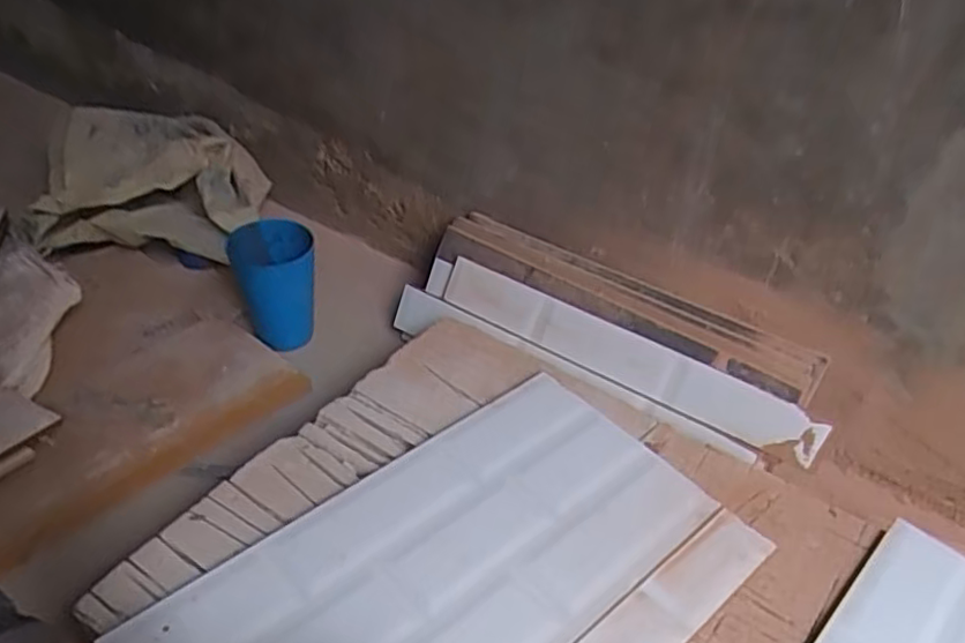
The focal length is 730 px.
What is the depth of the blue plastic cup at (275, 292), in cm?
73.7
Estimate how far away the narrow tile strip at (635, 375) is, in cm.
68.6
